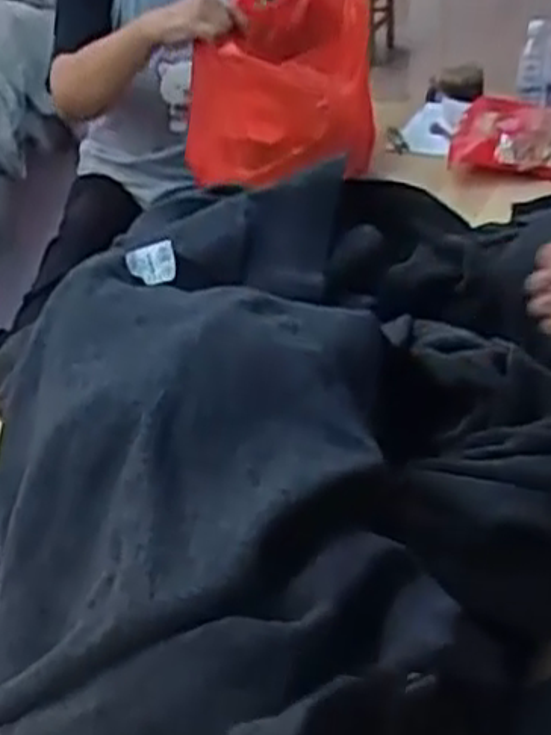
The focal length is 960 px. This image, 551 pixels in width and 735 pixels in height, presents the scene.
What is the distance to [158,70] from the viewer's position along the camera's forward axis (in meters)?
1.670

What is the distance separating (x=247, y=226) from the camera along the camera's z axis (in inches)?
37.25

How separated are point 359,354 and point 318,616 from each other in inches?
10.24

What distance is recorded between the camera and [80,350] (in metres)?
0.726

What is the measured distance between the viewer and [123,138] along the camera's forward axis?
177.3 cm

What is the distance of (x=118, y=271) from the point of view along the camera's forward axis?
822 millimetres

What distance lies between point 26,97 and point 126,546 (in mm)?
1510

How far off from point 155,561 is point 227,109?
1.064 meters

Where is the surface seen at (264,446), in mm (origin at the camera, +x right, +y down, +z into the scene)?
(-8, 56, 659)

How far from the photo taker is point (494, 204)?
153.8 cm

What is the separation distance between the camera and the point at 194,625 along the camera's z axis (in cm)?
56.2

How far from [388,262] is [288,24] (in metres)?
0.635

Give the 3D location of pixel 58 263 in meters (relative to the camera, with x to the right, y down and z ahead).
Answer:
(-0.355, -0.158, 1.623)

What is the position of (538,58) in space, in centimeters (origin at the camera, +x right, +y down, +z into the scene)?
(51.6, -58.7, 209.2)

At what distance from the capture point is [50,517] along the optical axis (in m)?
0.677

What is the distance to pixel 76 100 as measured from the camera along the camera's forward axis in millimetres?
1537

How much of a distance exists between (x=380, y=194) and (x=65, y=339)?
38.8 centimetres
